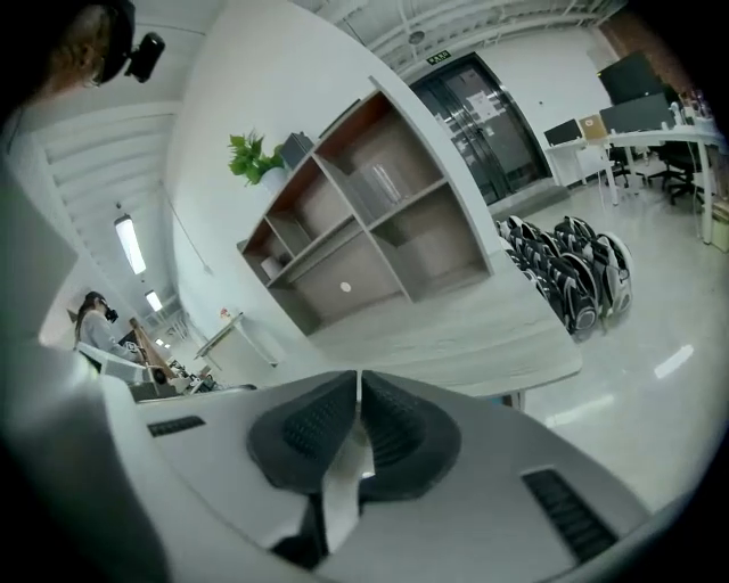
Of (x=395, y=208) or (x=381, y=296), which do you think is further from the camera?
(x=381, y=296)

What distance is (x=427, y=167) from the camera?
1.435ft

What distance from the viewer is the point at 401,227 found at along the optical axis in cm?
56.2

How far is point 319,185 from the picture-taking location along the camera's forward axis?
584 mm

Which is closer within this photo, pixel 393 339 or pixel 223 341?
pixel 393 339

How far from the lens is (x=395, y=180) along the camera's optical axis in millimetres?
455

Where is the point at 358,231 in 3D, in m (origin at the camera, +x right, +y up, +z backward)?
(-0.015, 0.207, -0.616)

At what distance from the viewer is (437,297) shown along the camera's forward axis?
1.592 feet

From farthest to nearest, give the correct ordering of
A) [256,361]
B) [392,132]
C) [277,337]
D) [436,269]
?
[277,337] → [256,361] → [436,269] → [392,132]

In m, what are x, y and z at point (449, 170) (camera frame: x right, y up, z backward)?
(0.258, 0.349, -0.418)

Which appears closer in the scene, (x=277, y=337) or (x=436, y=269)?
(x=436, y=269)

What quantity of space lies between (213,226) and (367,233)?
1.22 metres

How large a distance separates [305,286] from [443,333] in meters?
0.73

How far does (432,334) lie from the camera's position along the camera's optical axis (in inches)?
14.85

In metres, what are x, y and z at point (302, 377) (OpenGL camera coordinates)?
(-0.207, -0.312, -0.537)

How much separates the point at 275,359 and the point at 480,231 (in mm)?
2074

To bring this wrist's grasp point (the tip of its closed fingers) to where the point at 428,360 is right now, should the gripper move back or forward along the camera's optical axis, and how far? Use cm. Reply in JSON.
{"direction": "forward", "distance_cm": 21.2}

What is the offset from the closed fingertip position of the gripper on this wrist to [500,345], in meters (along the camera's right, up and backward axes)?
(0.245, -0.047, -0.134)

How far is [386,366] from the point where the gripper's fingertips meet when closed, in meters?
0.30

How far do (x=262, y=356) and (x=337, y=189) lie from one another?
1376mm

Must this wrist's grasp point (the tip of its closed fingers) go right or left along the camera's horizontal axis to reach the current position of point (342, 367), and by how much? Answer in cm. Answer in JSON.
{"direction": "left", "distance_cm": 5.1}

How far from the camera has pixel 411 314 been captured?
19.55 inches

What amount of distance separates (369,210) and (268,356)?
6.499ft

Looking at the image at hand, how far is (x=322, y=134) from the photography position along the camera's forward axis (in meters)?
0.38

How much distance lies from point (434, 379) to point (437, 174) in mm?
519

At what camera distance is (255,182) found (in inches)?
20.68

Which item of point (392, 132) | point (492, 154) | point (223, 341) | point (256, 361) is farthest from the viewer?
point (492, 154)
